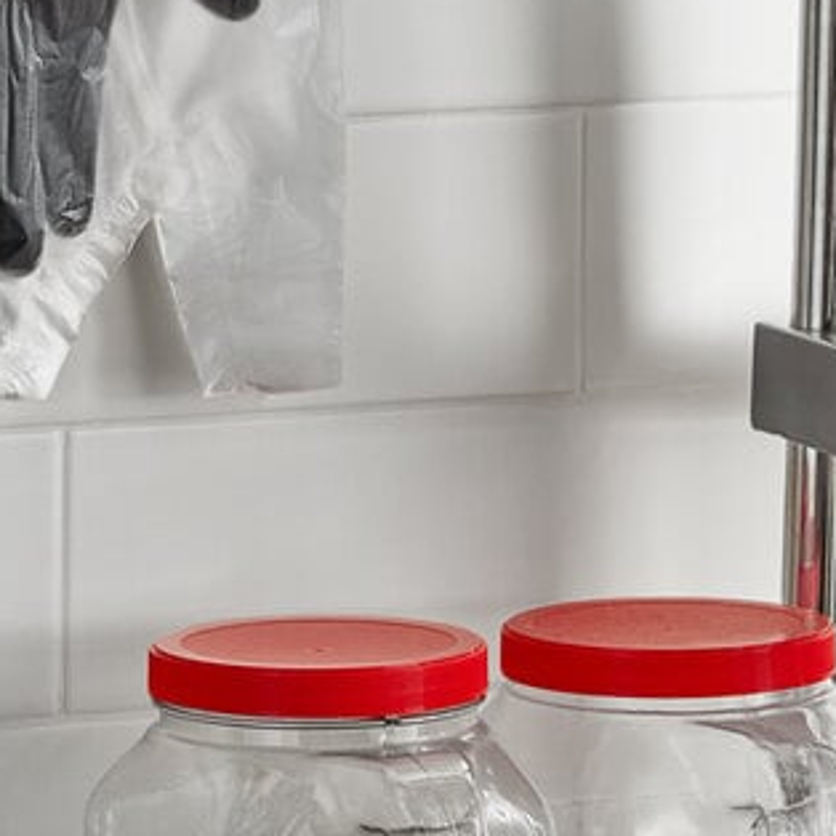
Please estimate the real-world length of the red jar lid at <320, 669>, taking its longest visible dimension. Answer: It measures roughly 11 cm.
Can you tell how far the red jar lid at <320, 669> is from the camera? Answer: About 130 cm from the camera.
